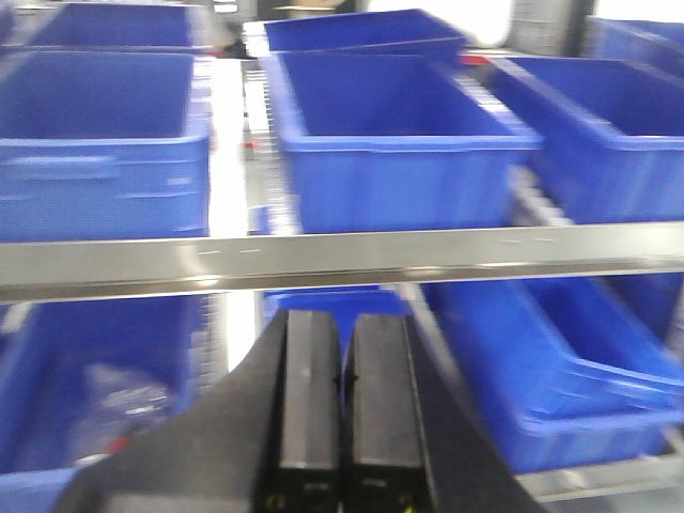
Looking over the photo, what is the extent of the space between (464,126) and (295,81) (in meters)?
0.362

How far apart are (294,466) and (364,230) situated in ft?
2.327

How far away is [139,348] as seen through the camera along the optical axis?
1.225 metres

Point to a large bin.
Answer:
(395, 140)

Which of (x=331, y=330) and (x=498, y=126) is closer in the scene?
(x=331, y=330)

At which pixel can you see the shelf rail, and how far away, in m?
(322, 258), 0.749 m

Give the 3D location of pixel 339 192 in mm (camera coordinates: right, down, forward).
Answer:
(15, -55, 739)

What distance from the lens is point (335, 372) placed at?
0.097m

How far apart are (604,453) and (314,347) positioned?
120.8 centimetres

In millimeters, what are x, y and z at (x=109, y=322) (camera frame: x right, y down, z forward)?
(-498, 204, 1209)

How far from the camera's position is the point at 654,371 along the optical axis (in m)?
1.031

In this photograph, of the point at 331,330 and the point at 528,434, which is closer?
the point at 331,330

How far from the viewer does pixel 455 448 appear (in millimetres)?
76

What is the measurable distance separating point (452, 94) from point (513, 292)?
0.399m

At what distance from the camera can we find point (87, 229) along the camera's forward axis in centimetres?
69.2

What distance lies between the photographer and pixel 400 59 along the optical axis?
1066mm

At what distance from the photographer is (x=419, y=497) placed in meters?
0.072

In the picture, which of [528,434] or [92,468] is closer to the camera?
[92,468]

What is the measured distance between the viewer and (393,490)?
2.98 inches
